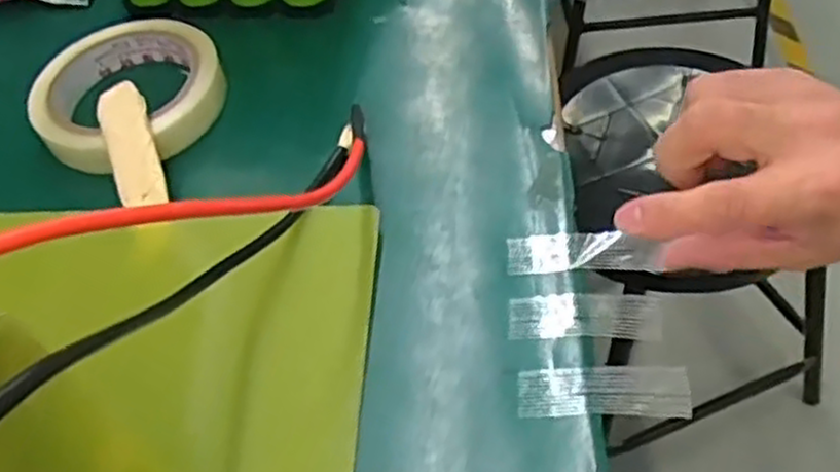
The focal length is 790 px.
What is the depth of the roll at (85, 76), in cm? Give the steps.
Endpoints: (28, 96), (226, 96)
Real size ≈ 11.1 cm
Size in the image = 226 - 28 = 198 px
Distance = focal length · real size / size in the image = 790 · 11.1 / 198 = 44.3 cm
